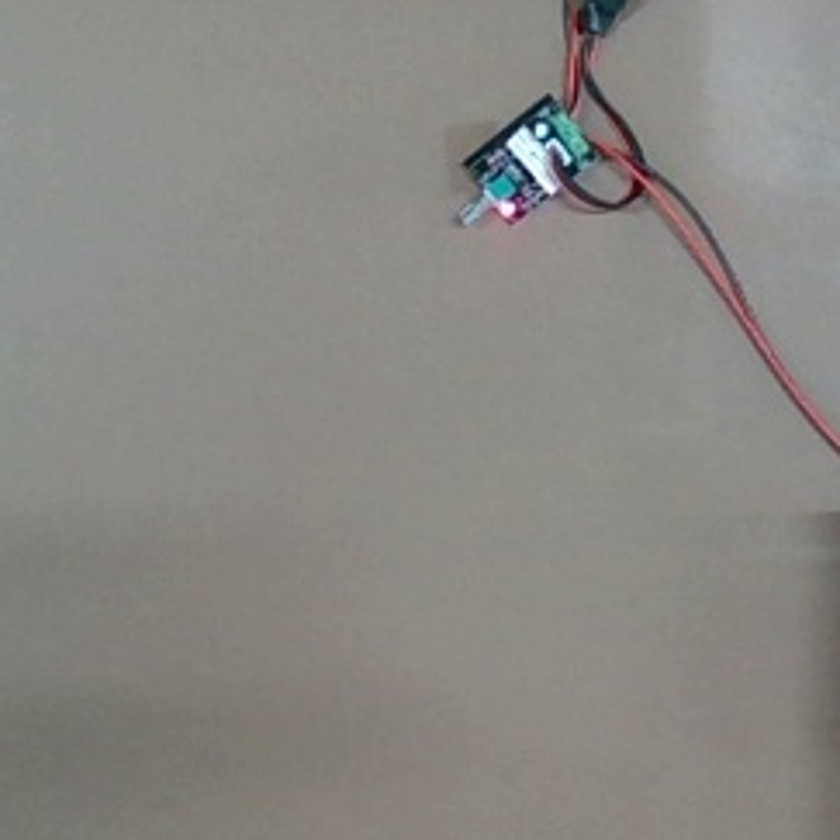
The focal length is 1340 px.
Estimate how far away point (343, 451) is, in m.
0.614
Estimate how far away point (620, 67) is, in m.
0.592
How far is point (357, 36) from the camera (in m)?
0.589
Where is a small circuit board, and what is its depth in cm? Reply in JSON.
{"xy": [540, 146], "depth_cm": 58.5}
